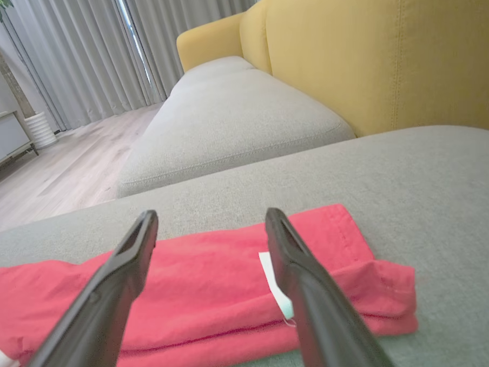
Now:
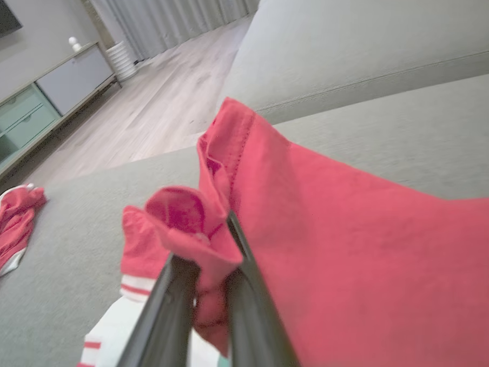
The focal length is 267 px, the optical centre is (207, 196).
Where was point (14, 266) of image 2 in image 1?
out of view
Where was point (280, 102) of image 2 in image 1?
[168, 171]
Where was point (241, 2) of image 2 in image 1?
[161, 89]
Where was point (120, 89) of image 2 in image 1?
[36, 156]
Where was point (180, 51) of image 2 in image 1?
[103, 125]
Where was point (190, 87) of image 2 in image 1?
[109, 157]
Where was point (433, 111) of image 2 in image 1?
[249, 177]
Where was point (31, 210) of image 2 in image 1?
out of view
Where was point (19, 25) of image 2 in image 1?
out of view
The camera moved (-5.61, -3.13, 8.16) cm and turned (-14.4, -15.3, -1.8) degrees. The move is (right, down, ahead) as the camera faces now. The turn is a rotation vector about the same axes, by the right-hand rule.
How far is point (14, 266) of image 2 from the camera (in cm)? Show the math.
Match in image 1: out of view, so can't triangulate
Depth by eye ≈ 32.7 cm
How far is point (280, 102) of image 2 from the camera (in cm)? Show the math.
Match in image 1: (168, 171)
Lens distortion: small
With the camera's turn undone = (168, 171) rotated by (14.4, 15.3, 1.8) degrees = (242, 100)
Parallax in x = 242 - 280 = -38 px
Pixels from centre = 242 - 207 = 35 px
Depth = (focal length × move right - pixels from centre × move ahead) / parallax = (267 × (-5.61) - 35 × 8.16) / (-38) = (-1497.87 - 285.6) / (-38) = -1783.47 / (-38) = 46.9 cm
